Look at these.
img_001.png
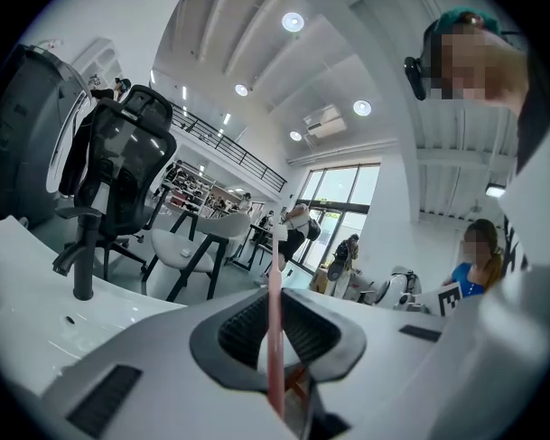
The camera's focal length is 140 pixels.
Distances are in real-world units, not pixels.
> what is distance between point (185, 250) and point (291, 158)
6.76 metres
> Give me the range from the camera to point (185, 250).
0.63 metres
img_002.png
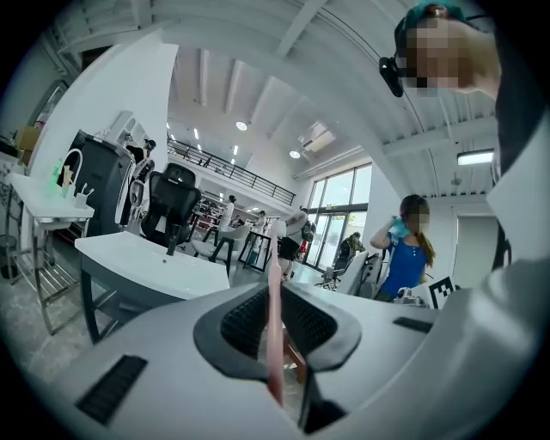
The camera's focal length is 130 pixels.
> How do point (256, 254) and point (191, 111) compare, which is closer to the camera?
Point (256, 254)
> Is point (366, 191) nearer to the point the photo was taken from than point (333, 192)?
Yes
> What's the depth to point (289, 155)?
6.06 metres
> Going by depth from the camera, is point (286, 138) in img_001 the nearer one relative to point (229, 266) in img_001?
No
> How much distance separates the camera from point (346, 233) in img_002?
4.18 metres
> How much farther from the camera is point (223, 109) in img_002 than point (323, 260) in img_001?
0.69 metres
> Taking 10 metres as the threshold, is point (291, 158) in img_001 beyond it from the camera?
No
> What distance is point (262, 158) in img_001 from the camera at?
5.93 metres
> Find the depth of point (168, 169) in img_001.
3.53 metres
